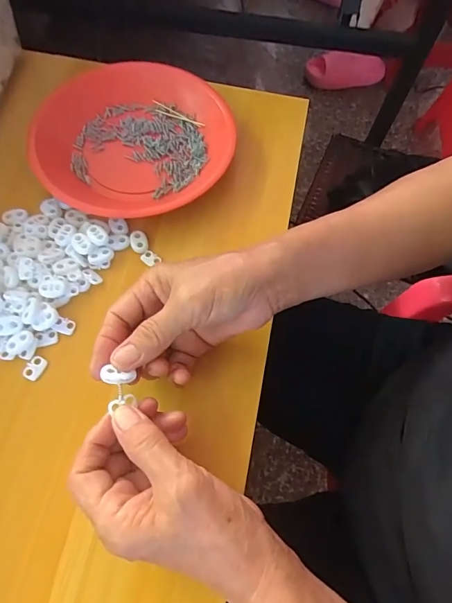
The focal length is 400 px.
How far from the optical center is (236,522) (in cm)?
22.0

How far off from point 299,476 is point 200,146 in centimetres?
65.6

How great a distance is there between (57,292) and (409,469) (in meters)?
0.312

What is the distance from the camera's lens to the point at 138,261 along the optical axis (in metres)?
0.362

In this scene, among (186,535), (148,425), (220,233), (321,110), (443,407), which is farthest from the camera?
(321,110)

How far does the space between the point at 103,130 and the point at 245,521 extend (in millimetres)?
384

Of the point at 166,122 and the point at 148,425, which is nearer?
the point at 148,425

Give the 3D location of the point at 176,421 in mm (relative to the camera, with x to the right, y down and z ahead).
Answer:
(-33, 80, 267)

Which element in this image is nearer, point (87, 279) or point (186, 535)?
point (186, 535)

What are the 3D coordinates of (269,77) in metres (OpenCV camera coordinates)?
(0.139, -0.720, 1.284)

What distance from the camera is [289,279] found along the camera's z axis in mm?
288

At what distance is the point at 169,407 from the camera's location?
0.311 m

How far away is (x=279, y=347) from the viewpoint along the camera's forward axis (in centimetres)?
42.1

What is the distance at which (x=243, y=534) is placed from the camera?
218 millimetres

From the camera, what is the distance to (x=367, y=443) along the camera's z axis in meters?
0.387

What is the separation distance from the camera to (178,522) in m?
0.214

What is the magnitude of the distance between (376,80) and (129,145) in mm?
1059

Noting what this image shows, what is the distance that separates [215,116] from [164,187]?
0.095 m

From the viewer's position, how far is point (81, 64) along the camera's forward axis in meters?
0.470

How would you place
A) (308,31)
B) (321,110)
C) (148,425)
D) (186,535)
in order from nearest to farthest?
(186,535) → (148,425) → (308,31) → (321,110)

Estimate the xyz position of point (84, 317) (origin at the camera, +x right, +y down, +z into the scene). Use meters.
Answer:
(-0.126, 0.014, 0.354)

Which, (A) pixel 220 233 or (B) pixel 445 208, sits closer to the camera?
(B) pixel 445 208

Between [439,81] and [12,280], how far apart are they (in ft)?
4.404
